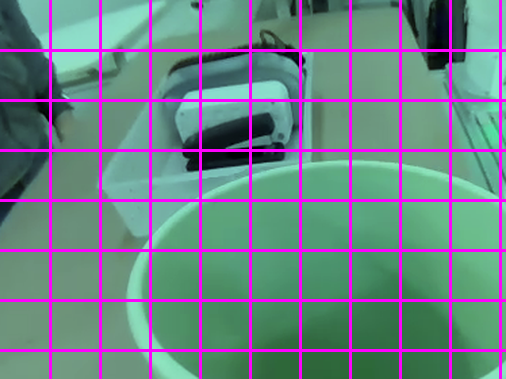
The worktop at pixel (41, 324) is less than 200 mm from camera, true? nope
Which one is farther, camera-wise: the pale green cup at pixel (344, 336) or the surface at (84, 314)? the surface at (84, 314)
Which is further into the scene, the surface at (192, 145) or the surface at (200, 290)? the surface at (192, 145)
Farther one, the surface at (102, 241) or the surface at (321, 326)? the surface at (102, 241)
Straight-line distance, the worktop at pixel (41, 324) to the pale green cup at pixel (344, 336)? 394 mm
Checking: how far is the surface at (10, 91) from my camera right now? 683 mm
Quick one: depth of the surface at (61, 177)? 684 mm
